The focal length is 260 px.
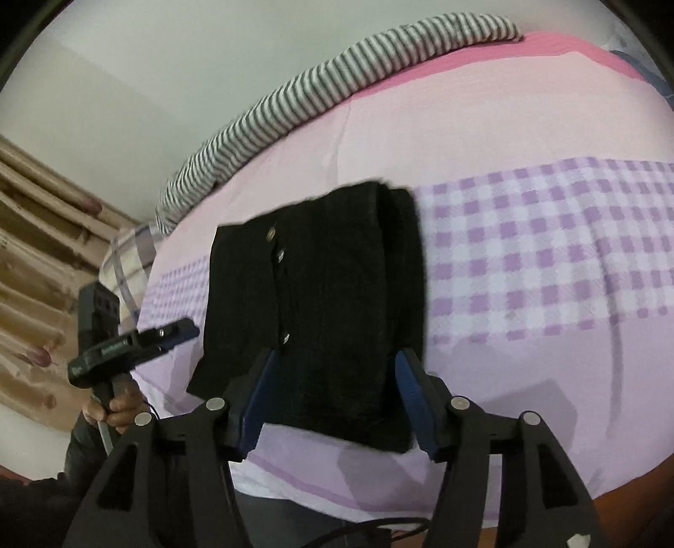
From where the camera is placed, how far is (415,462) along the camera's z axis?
0.129m

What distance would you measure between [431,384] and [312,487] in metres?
0.149

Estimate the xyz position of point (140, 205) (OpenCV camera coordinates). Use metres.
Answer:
(-0.851, -0.350, 0.858)

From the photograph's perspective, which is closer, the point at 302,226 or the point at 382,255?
the point at 382,255

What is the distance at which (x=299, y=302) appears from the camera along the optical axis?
188 millimetres

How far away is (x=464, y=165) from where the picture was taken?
19.2 cm

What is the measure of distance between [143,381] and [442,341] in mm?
594

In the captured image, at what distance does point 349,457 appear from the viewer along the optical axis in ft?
0.505

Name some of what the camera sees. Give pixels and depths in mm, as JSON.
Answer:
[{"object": "checked sheet", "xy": [547, 261], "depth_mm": 127}]

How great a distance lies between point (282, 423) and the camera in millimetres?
192

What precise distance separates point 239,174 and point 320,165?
26.2 centimetres

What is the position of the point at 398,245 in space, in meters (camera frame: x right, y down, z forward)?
(0.044, -0.028, 0.177)

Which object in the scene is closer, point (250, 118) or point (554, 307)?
point (554, 307)

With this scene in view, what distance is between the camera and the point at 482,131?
0.192 m

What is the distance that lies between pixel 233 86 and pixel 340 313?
62.3cm

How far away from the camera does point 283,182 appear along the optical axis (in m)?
0.360

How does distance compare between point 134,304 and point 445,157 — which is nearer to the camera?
point 445,157

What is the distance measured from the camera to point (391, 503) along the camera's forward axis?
124mm
